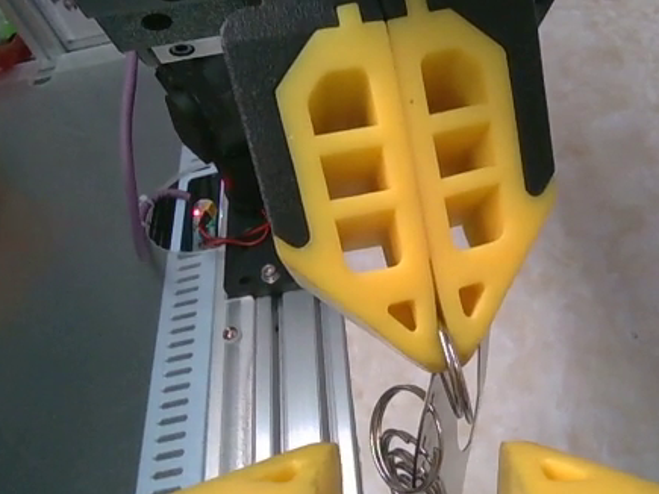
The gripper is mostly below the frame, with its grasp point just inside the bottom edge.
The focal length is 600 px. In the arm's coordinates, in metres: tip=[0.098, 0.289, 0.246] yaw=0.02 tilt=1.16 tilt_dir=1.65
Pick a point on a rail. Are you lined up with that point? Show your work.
Rail: at (288, 346)
Going straight down, the gripper lands: below the image
Gap right in the image ≈ -0.116 m
Gap up in the image ≈ 0.169 m
Image right, in the arm's axes = (cos(yaw), sin(yaw)) = (cos(0.02), sin(0.02)) = (1.000, 0.020)
Image up, in the arm's axes = (-sin(yaw), cos(yaw)) = (-0.020, 1.000)
Move = gap right * image right + gap up * image up = -0.116 * (1.000, 0.020) + 0.169 * (-0.020, 1.000) = (-0.119, 0.167) m
Goal = tip + move = (0.098, 0.289) + (-0.119, 0.167) = (-0.021, 0.456) m
Length of the move = sqrt((-0.119)^2 + 0.167^2) = 0.205 m
Lined up (within 0.02 m)? 0.205 >= 0.02, so no
